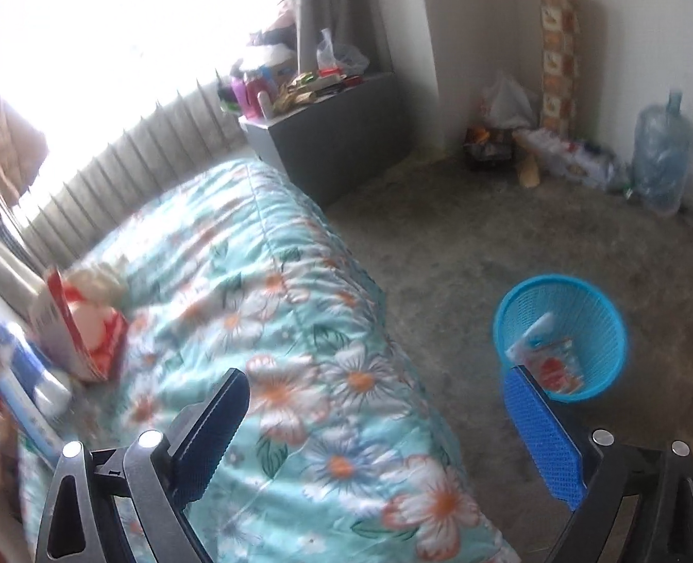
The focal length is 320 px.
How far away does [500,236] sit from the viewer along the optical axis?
89.0 cm

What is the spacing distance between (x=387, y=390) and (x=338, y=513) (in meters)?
0.09

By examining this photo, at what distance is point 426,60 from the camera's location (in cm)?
99.1

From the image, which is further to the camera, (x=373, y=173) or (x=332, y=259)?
(x=373, y=173)

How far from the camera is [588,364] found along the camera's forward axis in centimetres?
49.2

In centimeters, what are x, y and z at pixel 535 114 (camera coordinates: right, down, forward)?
(83.6, -77.0, 110.1)

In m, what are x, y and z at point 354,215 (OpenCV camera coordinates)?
(0.027, -0.242, 1.148)

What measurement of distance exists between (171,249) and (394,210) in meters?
0.86

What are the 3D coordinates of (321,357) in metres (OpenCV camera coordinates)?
(-0.019, 0.055, 0.226)

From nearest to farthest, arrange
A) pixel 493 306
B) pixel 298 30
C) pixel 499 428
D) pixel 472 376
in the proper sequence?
pixel 499 428, pixel 472 376, pixel 493 306, pixel 298 30

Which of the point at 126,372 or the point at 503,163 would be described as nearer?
the point at 126,372

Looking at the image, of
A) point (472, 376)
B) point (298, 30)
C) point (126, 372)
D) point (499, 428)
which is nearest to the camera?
point (126, 372)

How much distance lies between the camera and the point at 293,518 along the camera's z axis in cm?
15.7

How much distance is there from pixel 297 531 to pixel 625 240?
1.14 m

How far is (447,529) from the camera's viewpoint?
138mm

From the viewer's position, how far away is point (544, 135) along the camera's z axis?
3.355ft

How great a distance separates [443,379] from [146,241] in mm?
650

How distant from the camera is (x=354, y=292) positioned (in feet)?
0.96

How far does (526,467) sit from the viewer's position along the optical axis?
1.592 ft

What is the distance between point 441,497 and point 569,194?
3.865ft

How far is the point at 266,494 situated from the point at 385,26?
1.52m

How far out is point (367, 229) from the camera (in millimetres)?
1071
